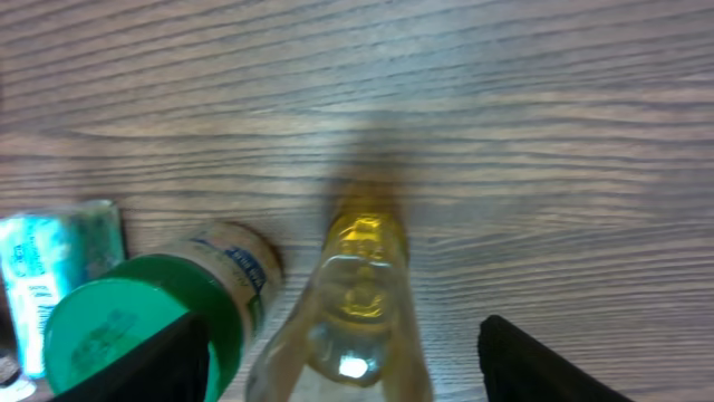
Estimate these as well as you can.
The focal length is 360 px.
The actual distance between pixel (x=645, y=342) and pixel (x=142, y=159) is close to 11.6 inches.
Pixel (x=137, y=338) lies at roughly 4.9 inches from the camera.
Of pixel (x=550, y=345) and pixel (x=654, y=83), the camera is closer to pixel (x=654, y=83).
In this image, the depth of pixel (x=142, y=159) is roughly 7.9 inches.
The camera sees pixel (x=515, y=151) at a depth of 7.2 inches.
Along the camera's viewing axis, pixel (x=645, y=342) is 7.7 inches out.
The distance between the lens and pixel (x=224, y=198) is 7.9 inches.
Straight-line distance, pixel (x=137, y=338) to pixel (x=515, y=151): 7.2 inches.
